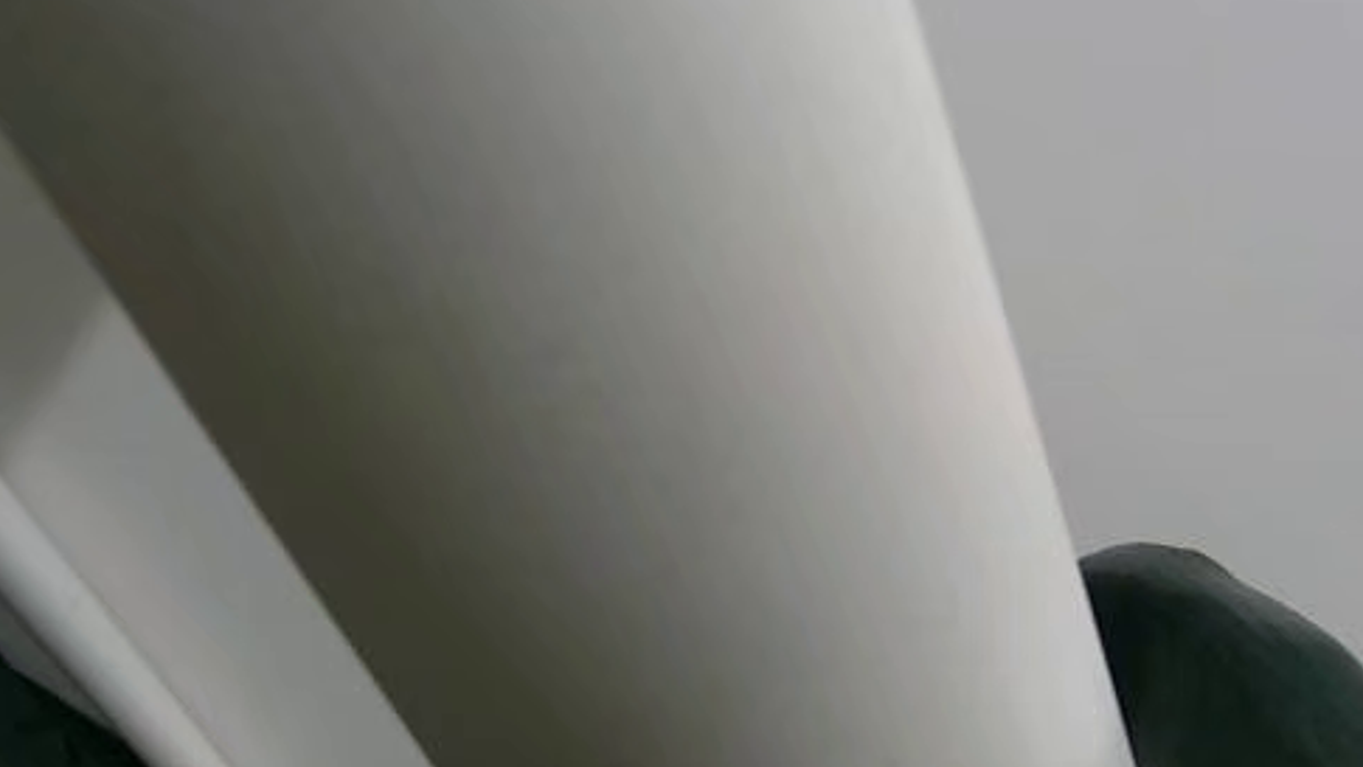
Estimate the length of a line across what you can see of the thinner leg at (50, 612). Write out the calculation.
True size ~ 3.7 cm
Opposite edges: (28, 630), (85, 585)
Size in pixels = sqrt((85 - 28)**2 + (630 - 585)**2) = 73 px
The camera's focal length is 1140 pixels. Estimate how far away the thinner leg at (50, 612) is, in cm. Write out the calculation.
Depth = focal length * true size / size in pixels = 1140 * 3.7 / 73 = 57.8 cm
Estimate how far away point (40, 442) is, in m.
0.56
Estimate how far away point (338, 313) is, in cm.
5.5
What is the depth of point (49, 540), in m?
0.57
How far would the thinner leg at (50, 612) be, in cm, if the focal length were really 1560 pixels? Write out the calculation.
Depth = focal length * true size / size in pixels = 1560 * 3.7 / 73 = 79.1 cm
